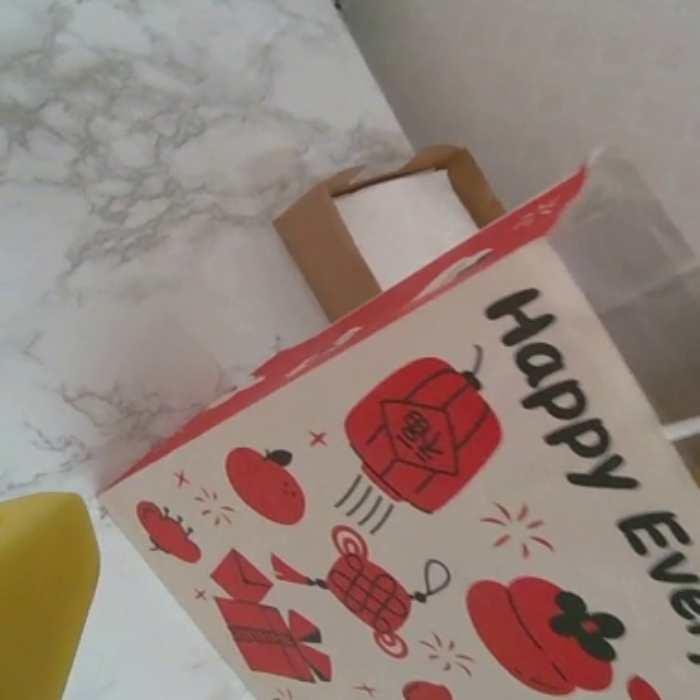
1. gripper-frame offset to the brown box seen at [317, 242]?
7.2 cm left; 13.1 cm down; 38.7 cm forward.
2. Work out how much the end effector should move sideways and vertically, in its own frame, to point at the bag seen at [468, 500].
1.6 cm right; 9.9 cm down.
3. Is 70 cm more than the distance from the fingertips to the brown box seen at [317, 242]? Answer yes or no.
Yes.
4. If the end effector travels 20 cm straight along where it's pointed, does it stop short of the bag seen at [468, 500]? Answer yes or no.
No.
